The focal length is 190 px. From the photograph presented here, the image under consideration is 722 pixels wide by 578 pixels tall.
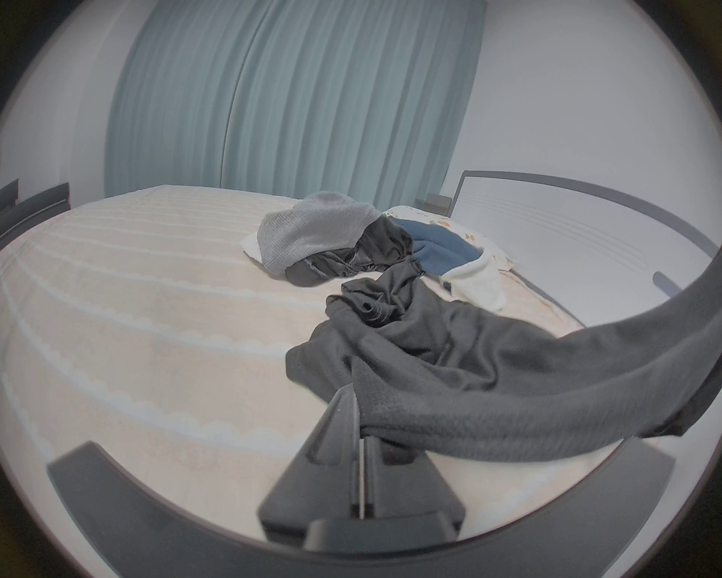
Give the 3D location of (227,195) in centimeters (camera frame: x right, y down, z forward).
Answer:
(-63.8, -45.0, 77.3)

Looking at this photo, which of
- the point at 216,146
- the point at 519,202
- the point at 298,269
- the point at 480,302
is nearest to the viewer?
the point at 298,269

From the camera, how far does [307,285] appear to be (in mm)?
262

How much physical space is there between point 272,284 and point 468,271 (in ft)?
1.033

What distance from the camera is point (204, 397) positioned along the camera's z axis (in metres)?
0.102

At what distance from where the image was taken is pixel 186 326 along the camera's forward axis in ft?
0.472

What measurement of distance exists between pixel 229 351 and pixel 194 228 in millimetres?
365

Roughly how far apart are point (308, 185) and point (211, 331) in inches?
55.85

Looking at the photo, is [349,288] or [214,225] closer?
[349,288]

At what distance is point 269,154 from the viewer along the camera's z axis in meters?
1.148

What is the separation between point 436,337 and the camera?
0.181m

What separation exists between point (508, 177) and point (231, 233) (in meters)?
1.143

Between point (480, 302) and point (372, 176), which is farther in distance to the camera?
point (372, 176)

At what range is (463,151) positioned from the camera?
1.133 metres

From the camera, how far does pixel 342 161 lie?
1.249m

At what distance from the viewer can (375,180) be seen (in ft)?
4.414

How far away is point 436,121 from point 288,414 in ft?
6.023

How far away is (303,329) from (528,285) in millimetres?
815

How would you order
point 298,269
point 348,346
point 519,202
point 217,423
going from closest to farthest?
point 217,423 < point 348,346 < point 298,269 < point 519,202

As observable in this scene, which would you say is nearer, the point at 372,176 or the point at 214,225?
the point at 214,225

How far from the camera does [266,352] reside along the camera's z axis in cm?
15.5

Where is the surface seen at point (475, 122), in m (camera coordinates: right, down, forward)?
(0.817, -1.172, 0.987)

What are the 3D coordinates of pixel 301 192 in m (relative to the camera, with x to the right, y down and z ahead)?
(-0.428, -0.712, 1.321)
